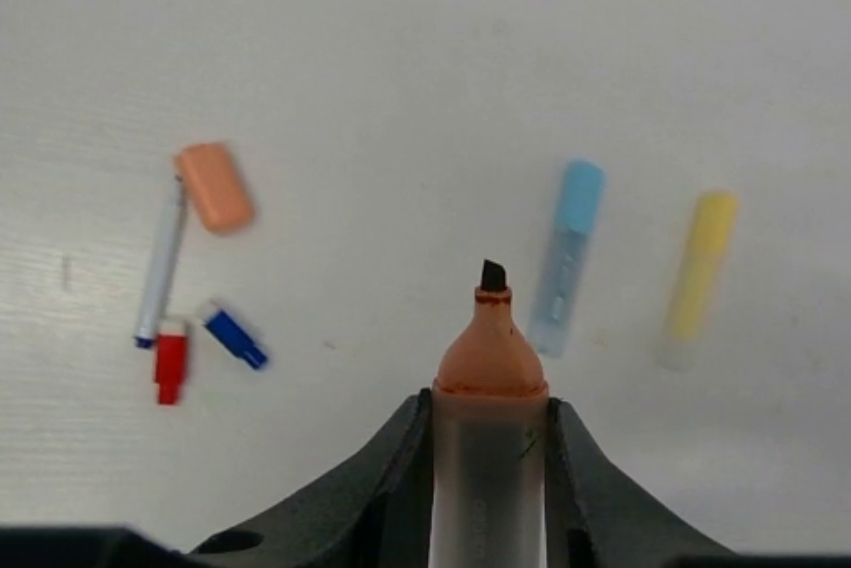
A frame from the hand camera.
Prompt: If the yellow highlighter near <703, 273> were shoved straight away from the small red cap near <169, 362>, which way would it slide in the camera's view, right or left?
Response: Right.

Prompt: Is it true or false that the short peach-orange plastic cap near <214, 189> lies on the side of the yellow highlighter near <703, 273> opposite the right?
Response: True.

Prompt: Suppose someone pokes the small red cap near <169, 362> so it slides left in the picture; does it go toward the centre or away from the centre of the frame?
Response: Away from the centre.

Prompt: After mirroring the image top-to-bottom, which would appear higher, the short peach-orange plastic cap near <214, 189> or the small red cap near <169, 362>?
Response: The small red cap.

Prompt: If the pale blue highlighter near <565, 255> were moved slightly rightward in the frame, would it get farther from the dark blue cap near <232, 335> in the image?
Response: Yes.

